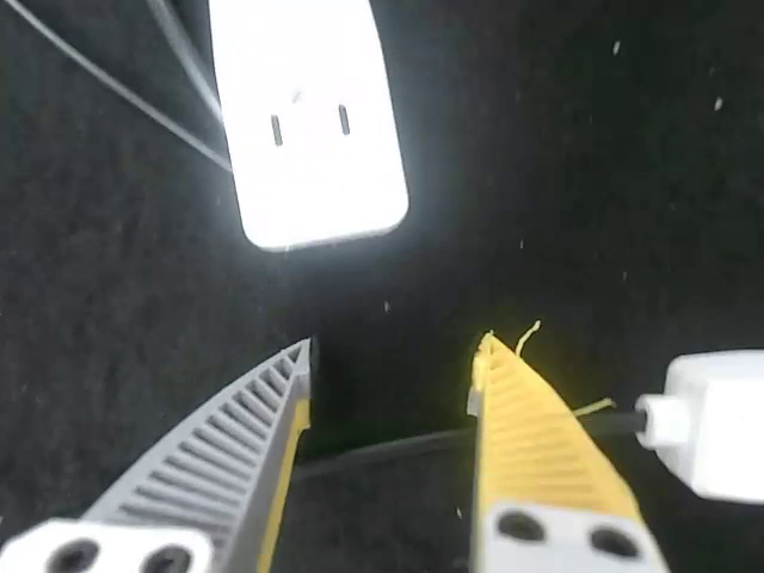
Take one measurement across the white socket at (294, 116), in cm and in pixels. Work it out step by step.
True span ≈ 3.0 cm
Edge pixels: (225, 129), (391, 100)
Span in the image = sqrt((391 - 225)^2 + (129 - 100)^2) = 169 px
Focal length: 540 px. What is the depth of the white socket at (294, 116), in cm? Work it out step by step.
Depth = focal length * true span / span in the image = 540 * 3.0 / 169 = 9.6 cm
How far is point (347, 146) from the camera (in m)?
0.095
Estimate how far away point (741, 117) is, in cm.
12.5
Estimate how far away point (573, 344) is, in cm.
12.7
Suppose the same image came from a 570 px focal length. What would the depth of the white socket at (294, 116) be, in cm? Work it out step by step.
Depth = focal length * true span / span in the image = 570 * 3.0 / 169 = 10.1 cm
